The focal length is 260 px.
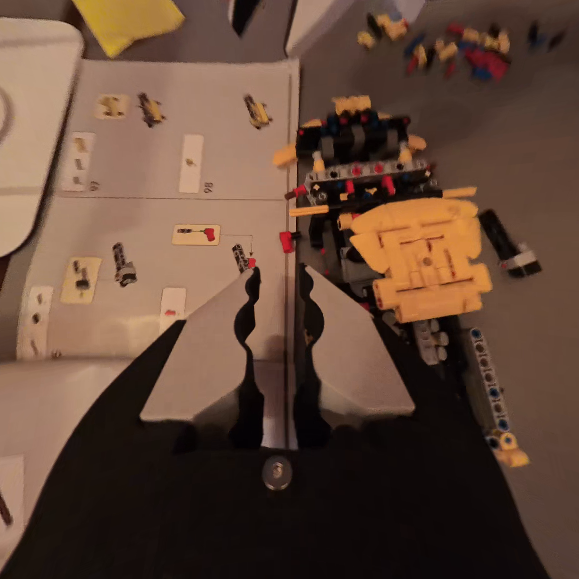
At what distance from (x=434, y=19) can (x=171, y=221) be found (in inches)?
12.11

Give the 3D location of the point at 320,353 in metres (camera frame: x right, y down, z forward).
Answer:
(0.009, 0.020, 0.081)

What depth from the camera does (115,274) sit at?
18.4cm

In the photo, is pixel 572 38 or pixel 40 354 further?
pixel 572 38

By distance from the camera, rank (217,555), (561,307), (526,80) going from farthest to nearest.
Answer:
1. (526,80)
2. (561,307)
3. (217,555)

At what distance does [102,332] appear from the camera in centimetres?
17.5

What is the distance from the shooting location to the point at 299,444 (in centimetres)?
16.7

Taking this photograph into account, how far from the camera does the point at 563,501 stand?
0.171 metres

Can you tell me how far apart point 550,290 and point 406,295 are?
6.14 inches

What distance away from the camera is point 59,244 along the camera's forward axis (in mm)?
189

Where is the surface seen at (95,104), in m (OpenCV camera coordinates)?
(-0.167, -0.158, 0.218)

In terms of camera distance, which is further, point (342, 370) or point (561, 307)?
point (561, 307)

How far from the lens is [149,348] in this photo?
0.080 metres

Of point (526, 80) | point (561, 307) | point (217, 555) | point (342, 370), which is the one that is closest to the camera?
point (217, 555)

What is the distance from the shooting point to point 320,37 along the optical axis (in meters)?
0.242

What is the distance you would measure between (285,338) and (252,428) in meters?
0.060

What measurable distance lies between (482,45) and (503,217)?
0.165 metres

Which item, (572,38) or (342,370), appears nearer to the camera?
(342,370)

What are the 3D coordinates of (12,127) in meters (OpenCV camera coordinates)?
(-0.230, -0.134, 0.209)

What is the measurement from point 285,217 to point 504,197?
177 mm

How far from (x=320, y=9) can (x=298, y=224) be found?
0.395 feet

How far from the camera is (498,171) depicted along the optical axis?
0.717 ft

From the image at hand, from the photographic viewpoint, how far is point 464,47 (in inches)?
9.40
